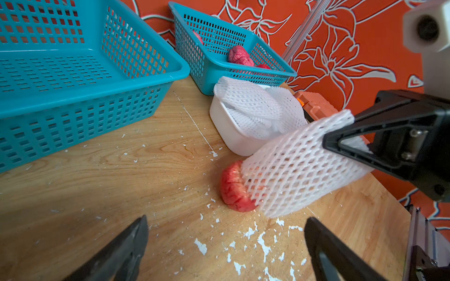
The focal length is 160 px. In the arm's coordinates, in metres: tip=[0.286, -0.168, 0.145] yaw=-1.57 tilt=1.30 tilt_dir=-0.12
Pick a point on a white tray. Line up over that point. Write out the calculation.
White tray: at (229, 131)
Spot straight below the gripper: (180, 265)
Gap right in the image ≈ 0.042 m
Gap up in the image ≈ 0.185 m
Image right, in the arm's axes = (cos(yaw), sin(yaw)) = (cos(-1.57), sin(-1.57)) = (0.001, -1.000)
Image up, in the arm's axes = (-sin(yaw), cos(yaw)) = (1.000, 0.001)
Move = gap right × image right + gap up × image up = 0.042 × (0.001, -1.000) + 0.185 × (1.000, 0.001) = (0.185, -0.042) m
Goal = tip + move = (0.286, -0.168) + (0.185, -0.042) = (0.471, -0.210) m
Length of the move = √(0.185² + (-0.042)²) = 0.190 m
Lined up before moving (within 0.02 m)? 0.190 ≥ 0.02, so no
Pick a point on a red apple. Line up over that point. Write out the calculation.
Red apple: at (233, 190)
Spot straight below the gripper: (180, 265)
Gap right in the image ≈ 0.045 m
Gap up in the image ≈ 0.071 m
Image right, in the arm's axes = (cos(yaw), sin(yaw)) = (cos(-1.57), sin(-1.57)) = (0.001, -1.000)
Image up, in the arm's axes = (-sin(yaw), cos(yaw)) = (1.000, 0.001)
Move = gap right × image right + gap up × image up = 0.045 × (0.001, -1.000) + 0.071 × (1.000, 0.001) = (0.071, -0.045) m
Goal = tip + move = (0.286, -0.168) + (0.071, -0.045) = (0.357, -0.213) m
Length of the move = √(0.071² + (-0.045)²) = 0.084 m
Lined up before moving (within 0.02 m)? 0.084 ≥ 0.02, so no
